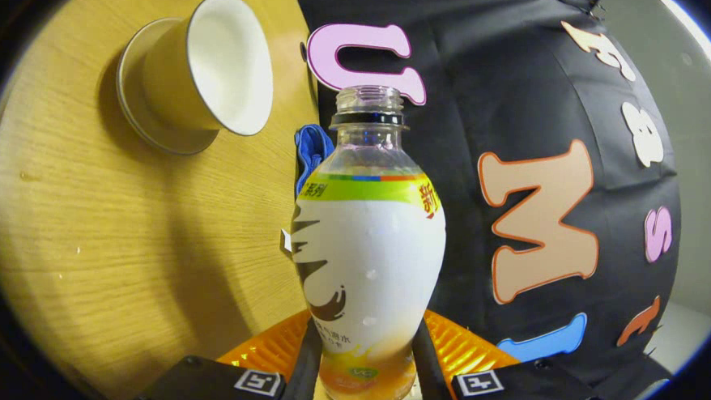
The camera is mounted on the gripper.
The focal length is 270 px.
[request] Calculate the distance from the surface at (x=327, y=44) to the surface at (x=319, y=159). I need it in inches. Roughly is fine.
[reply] Roughly 15 inches.
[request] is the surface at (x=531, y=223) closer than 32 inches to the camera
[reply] Yes.
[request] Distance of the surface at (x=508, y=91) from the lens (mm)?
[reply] Roughly 554 millimetres.
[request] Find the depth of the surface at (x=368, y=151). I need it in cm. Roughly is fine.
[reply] Roughly 9 centimetres.
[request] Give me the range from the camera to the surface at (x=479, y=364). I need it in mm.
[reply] Roughly 74 millimetres.
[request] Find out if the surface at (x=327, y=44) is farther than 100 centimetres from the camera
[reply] No.
